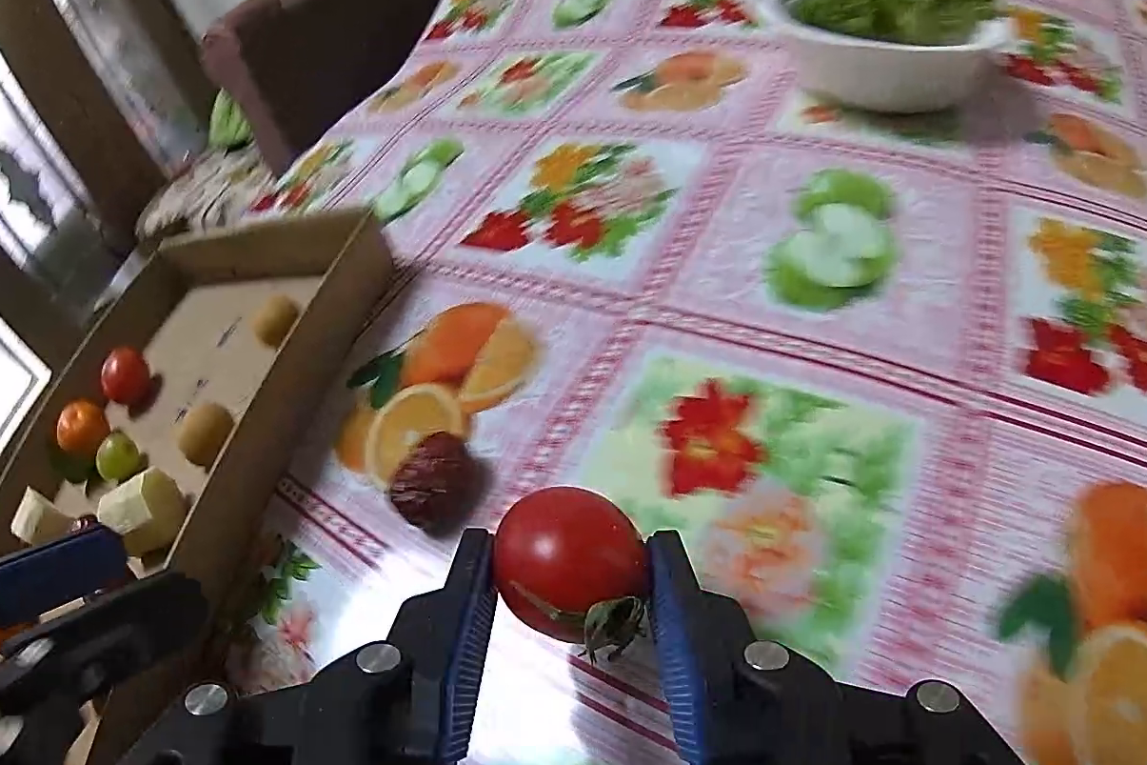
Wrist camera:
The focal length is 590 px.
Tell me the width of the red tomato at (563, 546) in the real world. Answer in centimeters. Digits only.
2.9
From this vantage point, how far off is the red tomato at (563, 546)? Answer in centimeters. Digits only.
10.6
